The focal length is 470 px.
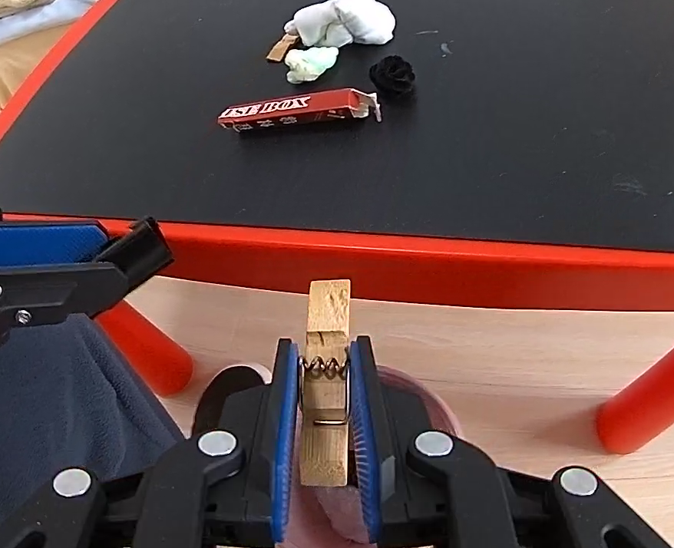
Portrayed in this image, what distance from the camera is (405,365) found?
2.198 feet

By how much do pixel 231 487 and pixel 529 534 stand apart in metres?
0.05

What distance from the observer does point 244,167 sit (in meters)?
0.26

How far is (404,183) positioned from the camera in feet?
0.78

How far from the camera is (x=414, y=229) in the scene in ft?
0.73

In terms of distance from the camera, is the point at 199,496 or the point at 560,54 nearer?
the point at 199,496

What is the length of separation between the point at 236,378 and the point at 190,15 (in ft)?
1.59

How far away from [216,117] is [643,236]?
264 millimetres

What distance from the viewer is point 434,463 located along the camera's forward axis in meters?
0.08

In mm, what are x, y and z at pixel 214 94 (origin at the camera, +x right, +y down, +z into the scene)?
(-85, -125, 307)

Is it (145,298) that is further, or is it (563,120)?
(145,298)

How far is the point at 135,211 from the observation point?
261 mm

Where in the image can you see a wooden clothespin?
(326, 392)

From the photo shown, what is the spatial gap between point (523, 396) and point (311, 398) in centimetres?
58.0

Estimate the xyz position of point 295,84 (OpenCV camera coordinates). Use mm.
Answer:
(-27, -125, 296)

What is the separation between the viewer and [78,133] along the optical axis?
320 mm

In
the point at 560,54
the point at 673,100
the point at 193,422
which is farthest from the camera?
the point at 193,422

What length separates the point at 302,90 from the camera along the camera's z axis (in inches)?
11.46
